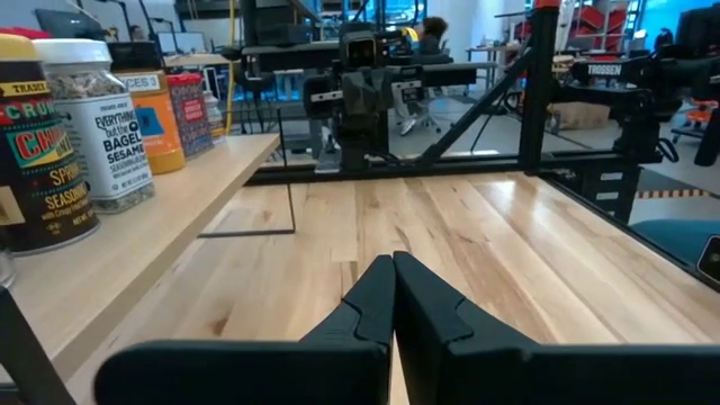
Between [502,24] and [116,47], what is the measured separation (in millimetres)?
4795

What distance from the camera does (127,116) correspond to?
0.799 feet

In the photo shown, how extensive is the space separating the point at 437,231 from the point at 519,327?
0.209 meters

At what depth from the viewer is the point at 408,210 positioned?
0.596 m

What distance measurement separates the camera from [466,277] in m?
0.414

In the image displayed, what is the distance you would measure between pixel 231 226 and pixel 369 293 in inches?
21.23

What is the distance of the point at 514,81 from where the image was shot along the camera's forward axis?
69.8cm

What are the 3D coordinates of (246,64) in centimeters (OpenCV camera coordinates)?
(-35.4, -43.3, 111.0)

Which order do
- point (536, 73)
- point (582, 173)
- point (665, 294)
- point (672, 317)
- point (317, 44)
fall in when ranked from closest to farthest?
point (672, 317), point (665, 294), point (536, 73), point (582, 173), point (317, 44)

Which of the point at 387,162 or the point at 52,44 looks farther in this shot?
the point at 387,162

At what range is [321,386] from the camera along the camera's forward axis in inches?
1.40

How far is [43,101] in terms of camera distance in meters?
0.186

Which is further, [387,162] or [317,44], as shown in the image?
[317,44]

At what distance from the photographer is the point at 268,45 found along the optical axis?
3.529 feet

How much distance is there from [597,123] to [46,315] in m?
5.590

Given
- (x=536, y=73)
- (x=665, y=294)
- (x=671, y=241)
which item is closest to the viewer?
(x=665, y=294)

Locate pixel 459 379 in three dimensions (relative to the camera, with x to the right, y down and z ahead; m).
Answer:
(0.014, 0.026, 0.053)

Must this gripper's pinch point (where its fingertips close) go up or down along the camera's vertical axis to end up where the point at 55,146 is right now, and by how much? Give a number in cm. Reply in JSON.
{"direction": "up", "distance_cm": 5.1}

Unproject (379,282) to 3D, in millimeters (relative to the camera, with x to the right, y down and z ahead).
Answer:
(4, 17, 82)

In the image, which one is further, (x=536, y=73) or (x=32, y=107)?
(x=536, y=73)

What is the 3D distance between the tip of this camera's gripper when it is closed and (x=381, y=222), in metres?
0.454

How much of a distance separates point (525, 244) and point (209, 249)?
0.428m

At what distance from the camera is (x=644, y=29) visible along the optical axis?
12.684ft

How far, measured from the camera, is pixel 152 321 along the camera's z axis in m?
0.367

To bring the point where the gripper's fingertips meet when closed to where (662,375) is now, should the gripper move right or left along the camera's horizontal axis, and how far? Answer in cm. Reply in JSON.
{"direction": "right", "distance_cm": 1.9}

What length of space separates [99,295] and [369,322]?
0.500ft

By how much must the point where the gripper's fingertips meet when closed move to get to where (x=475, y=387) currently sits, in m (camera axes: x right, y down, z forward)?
(0.005, 0.005, -0.061)
